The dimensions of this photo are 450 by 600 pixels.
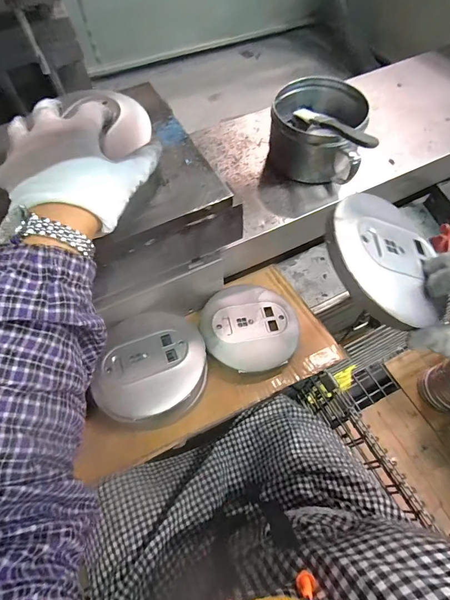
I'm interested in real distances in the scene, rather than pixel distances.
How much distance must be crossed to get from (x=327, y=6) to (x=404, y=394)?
43.83 inches

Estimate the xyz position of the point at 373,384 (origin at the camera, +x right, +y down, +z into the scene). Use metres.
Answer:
(0.474, 0.271, 1.067)

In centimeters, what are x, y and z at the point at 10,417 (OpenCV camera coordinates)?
(-12.4, 6.8, 19.4)

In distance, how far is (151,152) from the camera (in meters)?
0.299

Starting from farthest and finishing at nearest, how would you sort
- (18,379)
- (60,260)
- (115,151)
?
(115,151), (60,260), (18,379)

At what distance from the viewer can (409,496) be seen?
2.034ft

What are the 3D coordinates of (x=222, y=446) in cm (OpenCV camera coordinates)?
(-0.5, 27.9, 63.2)

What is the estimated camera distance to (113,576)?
1.585 ft

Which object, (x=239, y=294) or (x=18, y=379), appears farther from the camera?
(x=239, y=294)

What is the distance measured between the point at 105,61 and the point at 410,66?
789 mm

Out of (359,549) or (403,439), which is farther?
(403,439)

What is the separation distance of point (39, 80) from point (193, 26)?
55.3 centimetres

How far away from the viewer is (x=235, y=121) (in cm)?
60.5

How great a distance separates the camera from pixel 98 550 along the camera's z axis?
52.1 cm

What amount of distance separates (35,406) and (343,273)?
0.242m

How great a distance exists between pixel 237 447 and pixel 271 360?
0.284m

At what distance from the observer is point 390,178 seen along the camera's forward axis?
1.700 feet

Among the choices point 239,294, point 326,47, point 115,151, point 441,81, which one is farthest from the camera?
point 326,47

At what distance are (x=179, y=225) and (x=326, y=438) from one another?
0.491 meters

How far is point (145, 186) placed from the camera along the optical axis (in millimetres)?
356

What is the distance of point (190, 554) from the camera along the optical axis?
1.579 ft

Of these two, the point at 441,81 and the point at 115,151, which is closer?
the point at 115,151

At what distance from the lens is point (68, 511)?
23.1 cm
